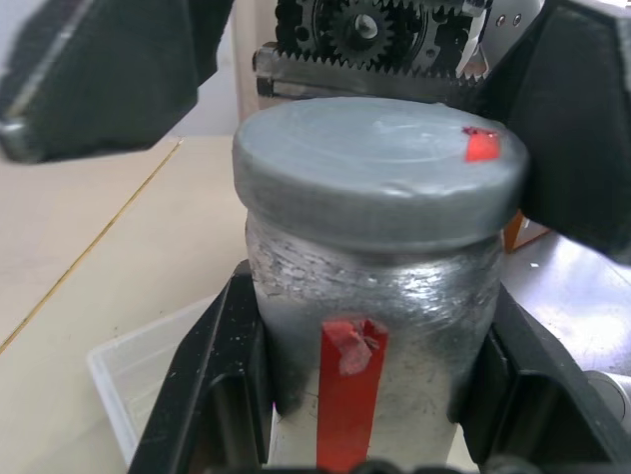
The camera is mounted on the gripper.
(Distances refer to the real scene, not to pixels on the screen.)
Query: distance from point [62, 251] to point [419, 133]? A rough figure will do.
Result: 0.42 m.
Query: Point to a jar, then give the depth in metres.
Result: [369, 329], 0.06 m
